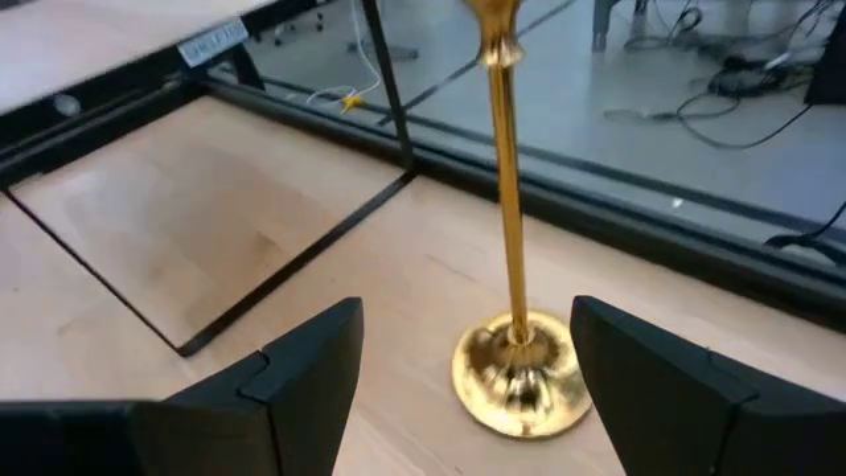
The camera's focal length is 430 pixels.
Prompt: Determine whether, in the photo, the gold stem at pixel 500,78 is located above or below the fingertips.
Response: Above.

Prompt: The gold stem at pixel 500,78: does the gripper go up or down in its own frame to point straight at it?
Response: Up.

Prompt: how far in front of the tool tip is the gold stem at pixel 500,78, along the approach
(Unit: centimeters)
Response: 2.6 centimeters.

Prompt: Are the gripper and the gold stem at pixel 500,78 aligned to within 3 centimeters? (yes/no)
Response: No.

